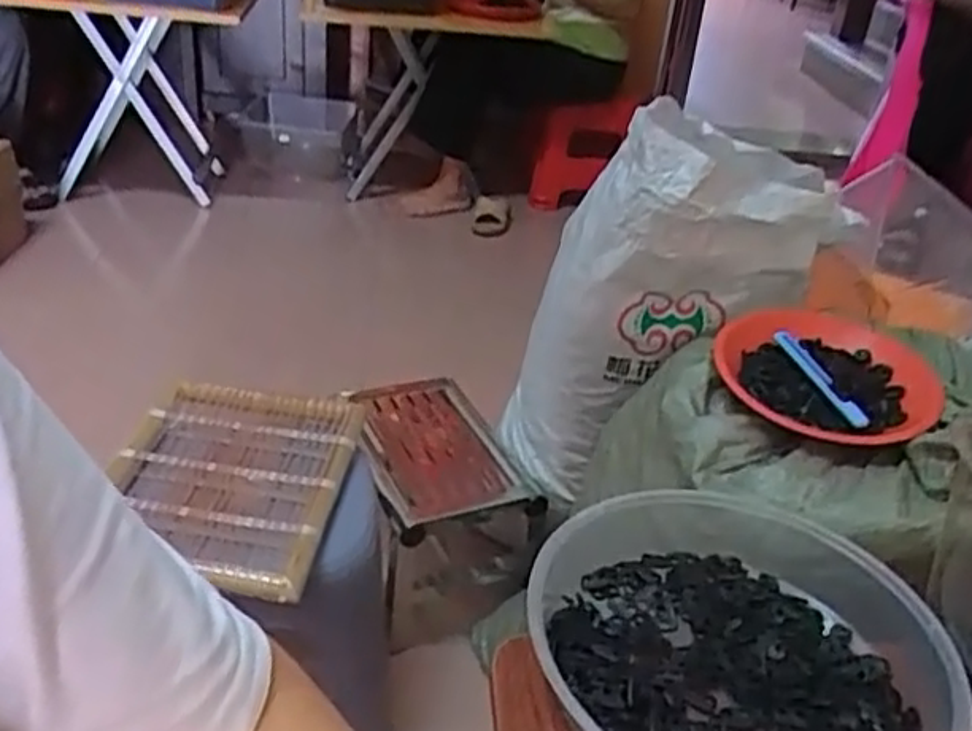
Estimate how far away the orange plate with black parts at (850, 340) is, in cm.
84.2
